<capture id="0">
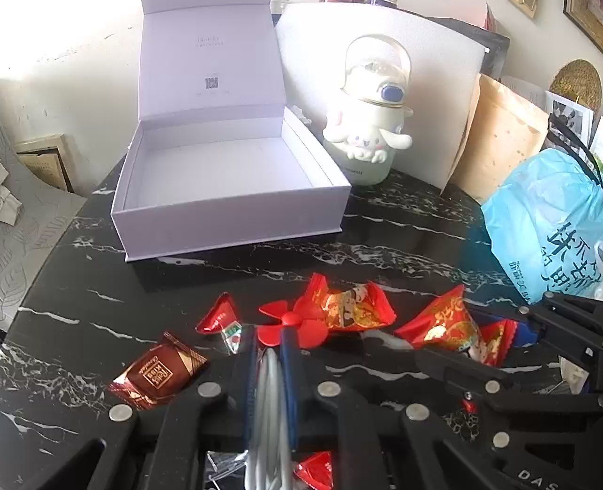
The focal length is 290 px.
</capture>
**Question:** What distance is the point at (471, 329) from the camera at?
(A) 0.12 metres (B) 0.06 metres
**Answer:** (A) 0.12 metres

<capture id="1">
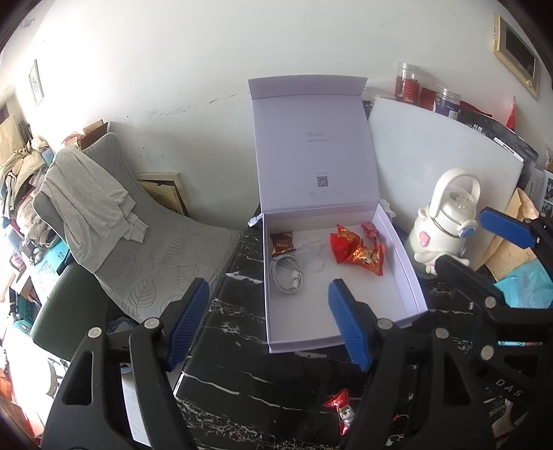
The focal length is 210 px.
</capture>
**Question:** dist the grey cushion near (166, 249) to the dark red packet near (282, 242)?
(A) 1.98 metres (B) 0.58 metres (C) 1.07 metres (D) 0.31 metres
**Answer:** (B) 0.58 metres

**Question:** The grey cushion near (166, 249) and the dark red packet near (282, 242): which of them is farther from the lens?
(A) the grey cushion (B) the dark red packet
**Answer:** (A) the grey cushion

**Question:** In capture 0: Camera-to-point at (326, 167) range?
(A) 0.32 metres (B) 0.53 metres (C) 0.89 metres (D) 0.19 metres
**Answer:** (A) 0.32 metres

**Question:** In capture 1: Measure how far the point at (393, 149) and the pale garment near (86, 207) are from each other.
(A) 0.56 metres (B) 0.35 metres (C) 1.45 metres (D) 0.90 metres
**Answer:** (D) 0.90 metres

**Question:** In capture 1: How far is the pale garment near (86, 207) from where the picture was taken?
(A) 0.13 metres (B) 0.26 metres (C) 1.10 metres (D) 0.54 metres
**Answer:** (D) 0.54 metres

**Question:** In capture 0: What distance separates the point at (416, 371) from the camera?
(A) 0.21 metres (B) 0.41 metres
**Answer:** (A) 0.21 metres

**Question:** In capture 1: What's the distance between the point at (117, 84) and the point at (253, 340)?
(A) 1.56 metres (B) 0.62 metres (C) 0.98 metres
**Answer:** (C) 0.98 metres

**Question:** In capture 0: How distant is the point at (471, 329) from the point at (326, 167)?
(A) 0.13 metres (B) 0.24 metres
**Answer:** (B) 0.24 metres

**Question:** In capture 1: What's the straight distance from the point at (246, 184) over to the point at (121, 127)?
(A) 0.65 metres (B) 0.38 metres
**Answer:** (A) 0.65 metres

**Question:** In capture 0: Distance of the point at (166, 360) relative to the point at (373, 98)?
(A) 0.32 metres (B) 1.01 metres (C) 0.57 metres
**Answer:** (A) 0.32 metres

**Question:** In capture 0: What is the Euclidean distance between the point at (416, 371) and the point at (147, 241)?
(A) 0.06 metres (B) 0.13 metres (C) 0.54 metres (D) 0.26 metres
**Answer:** (D) 0.26 metres

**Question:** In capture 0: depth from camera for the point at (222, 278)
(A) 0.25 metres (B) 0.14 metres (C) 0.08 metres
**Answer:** (A) 0.25 metres

